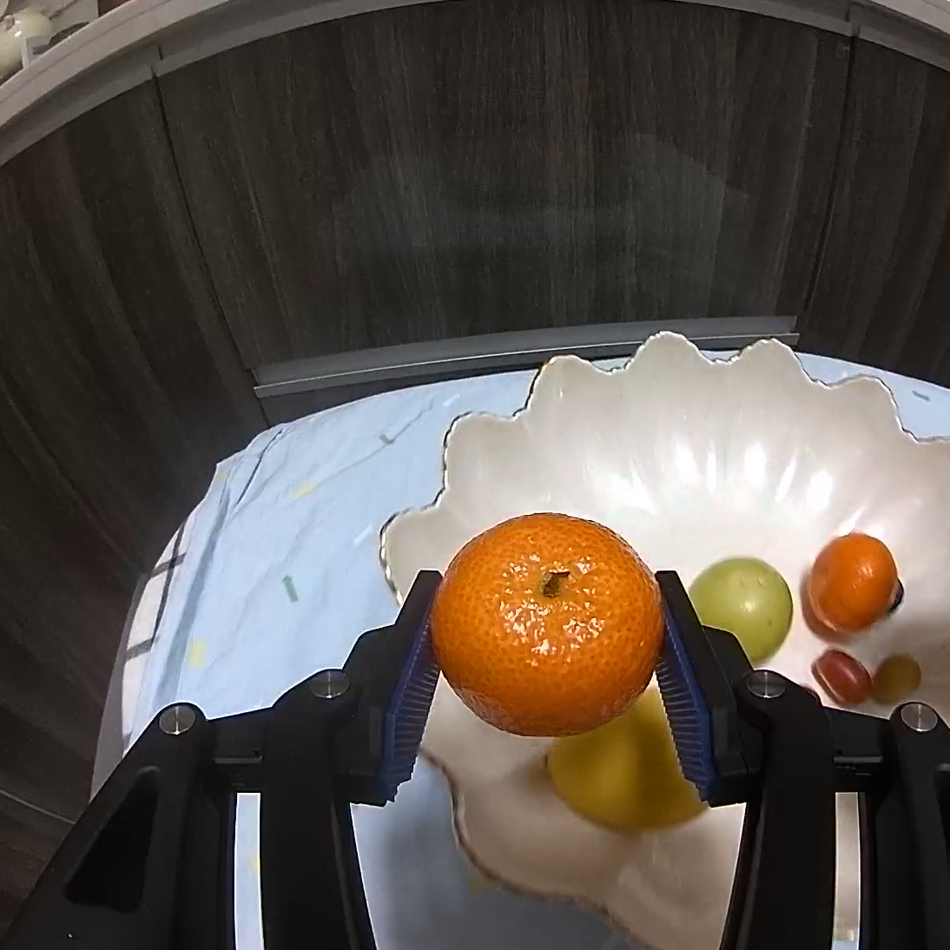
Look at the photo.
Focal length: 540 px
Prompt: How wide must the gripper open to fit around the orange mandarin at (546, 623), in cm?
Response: 4.3

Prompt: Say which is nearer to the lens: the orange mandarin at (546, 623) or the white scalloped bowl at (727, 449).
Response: orange mandarin

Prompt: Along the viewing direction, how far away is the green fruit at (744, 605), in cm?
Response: 18.8

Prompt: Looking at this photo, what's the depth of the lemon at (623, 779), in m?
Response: 0.139

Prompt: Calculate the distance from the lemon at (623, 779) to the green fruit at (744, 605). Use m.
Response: 0.083

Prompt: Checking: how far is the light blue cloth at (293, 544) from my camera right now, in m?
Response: 0.263

